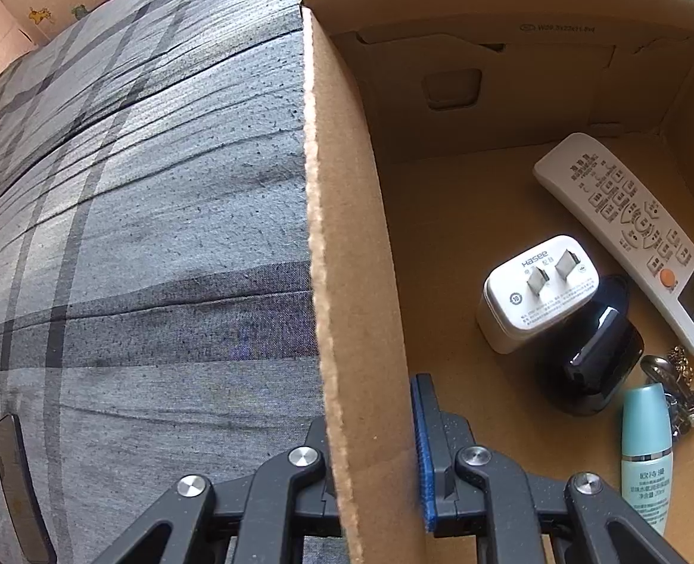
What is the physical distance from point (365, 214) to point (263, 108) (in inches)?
8.21

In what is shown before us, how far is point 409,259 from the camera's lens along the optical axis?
0.602 feet

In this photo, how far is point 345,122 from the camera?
10.7 cm

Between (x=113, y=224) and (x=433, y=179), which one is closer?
(x=433, y=179)

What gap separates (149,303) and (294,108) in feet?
0.561

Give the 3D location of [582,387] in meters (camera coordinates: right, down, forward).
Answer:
(0.090, 0.041, 0.115)

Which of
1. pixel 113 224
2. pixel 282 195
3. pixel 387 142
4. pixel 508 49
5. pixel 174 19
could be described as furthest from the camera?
pixel 174 19

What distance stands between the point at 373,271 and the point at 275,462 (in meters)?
0.054

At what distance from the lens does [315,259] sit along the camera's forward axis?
0.242 feet

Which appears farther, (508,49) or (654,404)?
(508,49)

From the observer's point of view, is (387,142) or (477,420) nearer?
(477,420)

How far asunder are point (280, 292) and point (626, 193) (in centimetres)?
19.3

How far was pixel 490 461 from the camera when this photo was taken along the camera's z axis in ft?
0.241

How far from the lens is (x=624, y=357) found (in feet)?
0.367

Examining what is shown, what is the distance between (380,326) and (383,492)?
0.130 feet

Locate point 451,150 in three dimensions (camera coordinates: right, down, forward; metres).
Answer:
(0.059, -0.075, 0.195)

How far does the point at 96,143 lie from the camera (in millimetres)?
326

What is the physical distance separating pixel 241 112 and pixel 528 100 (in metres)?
0.212

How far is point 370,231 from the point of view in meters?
0.100

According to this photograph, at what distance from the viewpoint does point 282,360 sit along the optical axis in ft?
0.606

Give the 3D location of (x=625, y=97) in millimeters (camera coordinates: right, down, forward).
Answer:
(158, -111, 148)

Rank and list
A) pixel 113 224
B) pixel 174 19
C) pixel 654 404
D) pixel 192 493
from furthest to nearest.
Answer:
1. pixel 174 19
2. pixel 113 224
3. pixel 654 404
4. pixel 192 493

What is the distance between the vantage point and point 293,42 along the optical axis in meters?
0.283
